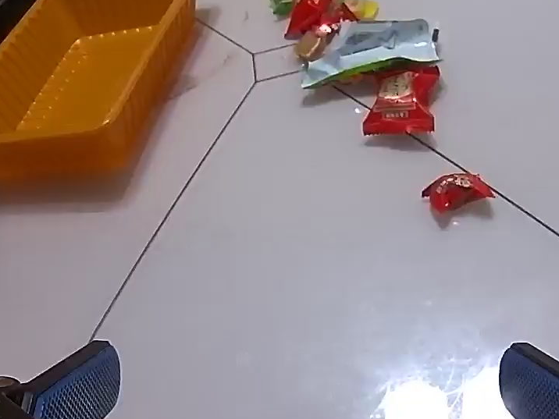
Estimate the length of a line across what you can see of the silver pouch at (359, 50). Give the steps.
Physical size ≈ 10.1 cm
Opposite edges: (318, 59), (436, 34)
Size in pixels = √((436 − 318)² + (59 − 34)²) = 121 px
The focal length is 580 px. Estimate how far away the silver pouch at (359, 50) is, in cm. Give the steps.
Distance from the camera = focal length × physical size ÷ size in pixels = 580 × 10.1 ÷ 121 = 48.4 cm
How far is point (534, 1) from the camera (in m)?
0.512
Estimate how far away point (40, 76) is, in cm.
57.5
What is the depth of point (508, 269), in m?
0.335
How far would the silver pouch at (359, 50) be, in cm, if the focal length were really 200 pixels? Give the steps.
Distance from the camera = focal length × physical size ÷ size in pixels = 200 × 10.1 ÷ 121 = 16.7 cm
